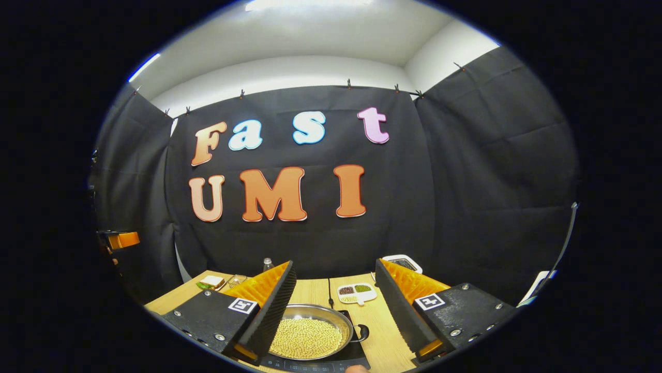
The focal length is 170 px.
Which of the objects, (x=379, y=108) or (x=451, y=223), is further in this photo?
(x=379, y=108)

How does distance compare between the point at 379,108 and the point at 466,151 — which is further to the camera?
the point at 379,108

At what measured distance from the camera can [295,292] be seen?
58.9cm

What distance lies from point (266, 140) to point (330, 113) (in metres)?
0.409

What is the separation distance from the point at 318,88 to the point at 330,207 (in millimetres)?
859

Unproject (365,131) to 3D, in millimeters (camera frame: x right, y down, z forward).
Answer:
(187, -381, 883)

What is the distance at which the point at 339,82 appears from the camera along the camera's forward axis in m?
0.985

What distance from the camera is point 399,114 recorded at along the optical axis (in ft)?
3.021

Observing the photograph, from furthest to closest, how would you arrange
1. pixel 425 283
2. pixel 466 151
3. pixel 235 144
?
pixel 235 144
pixel 466 151
pixel 425 283

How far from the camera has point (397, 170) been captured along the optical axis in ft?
2.896

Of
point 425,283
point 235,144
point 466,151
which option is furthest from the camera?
point 235,144

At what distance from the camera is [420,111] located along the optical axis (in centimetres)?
94.0

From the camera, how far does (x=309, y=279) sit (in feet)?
2.621

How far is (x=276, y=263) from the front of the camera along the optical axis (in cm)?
79.2

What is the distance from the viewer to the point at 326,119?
0.872 m

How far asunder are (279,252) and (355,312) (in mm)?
534

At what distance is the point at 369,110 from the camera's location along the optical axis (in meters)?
0.898

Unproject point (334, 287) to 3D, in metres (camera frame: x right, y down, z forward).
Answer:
(0.010, 0.501, 0.630)

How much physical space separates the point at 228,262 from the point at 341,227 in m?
0.733

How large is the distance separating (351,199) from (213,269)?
1.035 meters

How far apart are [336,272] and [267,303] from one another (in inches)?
34.27

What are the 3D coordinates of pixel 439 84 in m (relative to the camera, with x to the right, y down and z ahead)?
(0.710, -0.796, 0.705)
